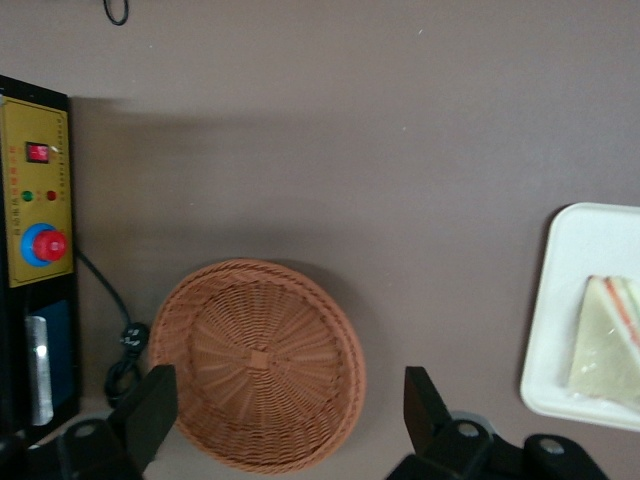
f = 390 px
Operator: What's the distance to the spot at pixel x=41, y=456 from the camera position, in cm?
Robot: 10.1 cm
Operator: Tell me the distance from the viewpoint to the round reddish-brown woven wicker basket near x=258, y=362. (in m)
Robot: 0.537 m
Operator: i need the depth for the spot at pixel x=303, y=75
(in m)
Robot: 0.488 m
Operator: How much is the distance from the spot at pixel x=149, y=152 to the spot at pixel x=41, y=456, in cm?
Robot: 50.5 cm
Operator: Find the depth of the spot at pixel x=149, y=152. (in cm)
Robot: 53.9 cm
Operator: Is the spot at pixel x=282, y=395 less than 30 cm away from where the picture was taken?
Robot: no
